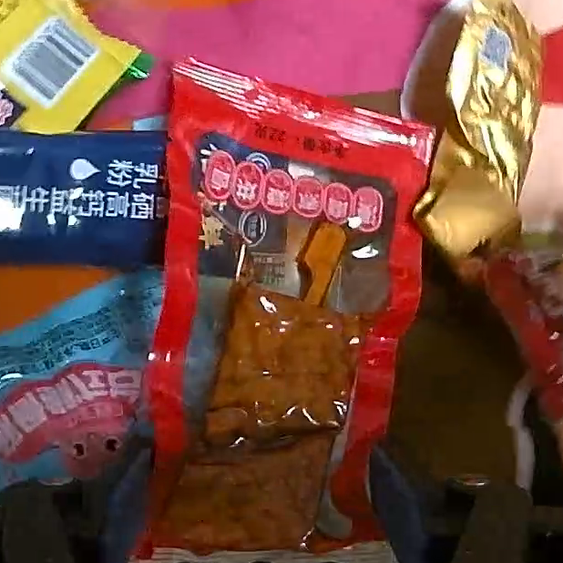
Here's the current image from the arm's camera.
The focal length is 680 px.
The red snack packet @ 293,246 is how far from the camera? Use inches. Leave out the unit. 6.5
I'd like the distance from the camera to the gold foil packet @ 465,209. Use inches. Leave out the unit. 7.8
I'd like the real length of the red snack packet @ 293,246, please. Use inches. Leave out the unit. 4.4
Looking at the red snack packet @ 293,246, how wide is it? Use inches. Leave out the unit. 2.4
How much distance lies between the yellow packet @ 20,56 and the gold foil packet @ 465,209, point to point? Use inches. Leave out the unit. 5.3
